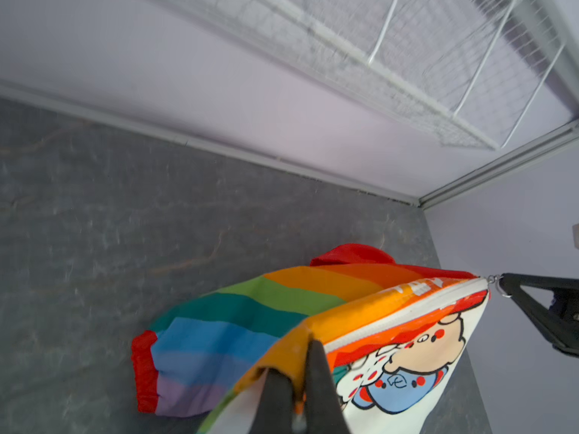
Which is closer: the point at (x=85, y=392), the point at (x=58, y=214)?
point at (x=85, y=392)
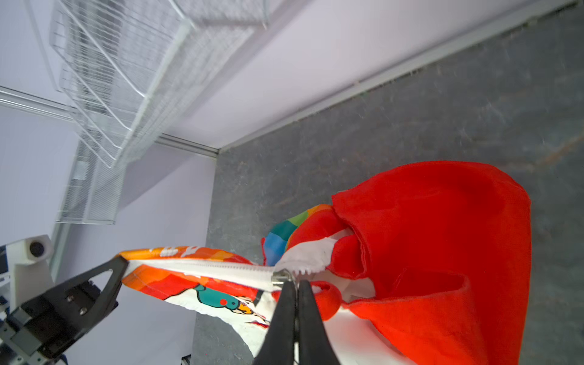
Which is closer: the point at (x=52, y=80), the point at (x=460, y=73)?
point at (x=460, y=73)
